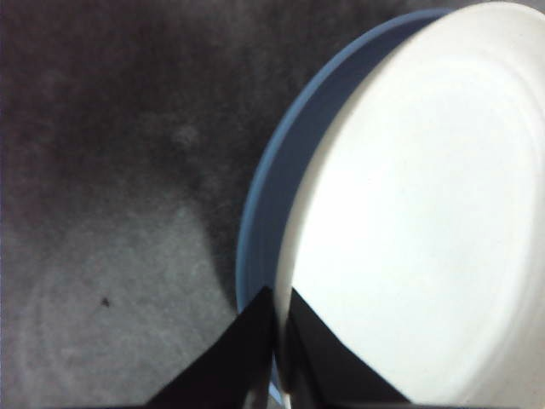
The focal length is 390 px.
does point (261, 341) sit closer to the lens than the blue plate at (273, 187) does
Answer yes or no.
Yes
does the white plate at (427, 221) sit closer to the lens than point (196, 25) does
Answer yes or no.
No
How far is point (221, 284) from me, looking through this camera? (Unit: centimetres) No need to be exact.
17
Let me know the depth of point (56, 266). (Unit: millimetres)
137
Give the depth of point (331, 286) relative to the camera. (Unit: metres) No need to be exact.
0.14
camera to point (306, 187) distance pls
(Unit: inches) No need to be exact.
4
